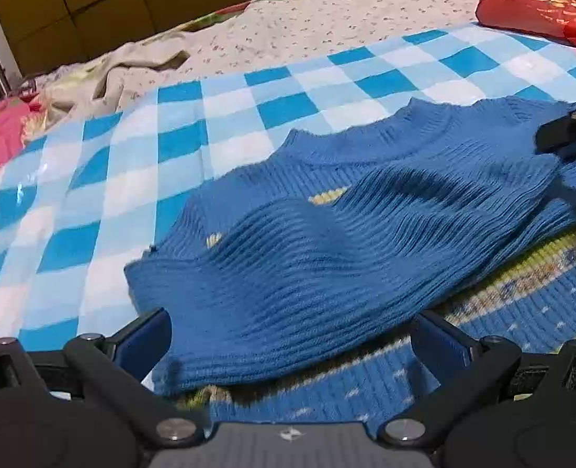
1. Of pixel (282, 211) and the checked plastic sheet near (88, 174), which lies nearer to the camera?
pixel (282, 211)
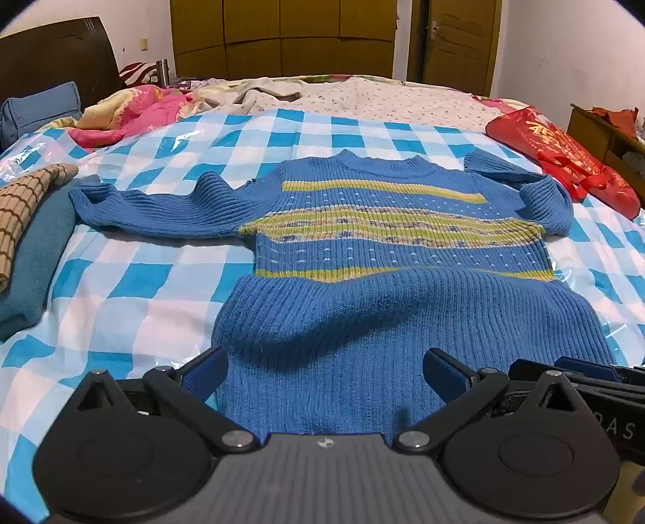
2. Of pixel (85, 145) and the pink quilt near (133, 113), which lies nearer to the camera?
pixel (85, 145)
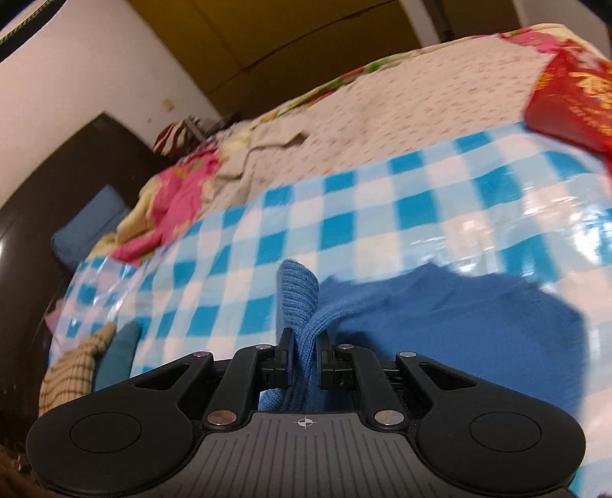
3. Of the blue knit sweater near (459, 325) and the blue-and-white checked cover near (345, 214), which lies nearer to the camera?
the blue knit sweater
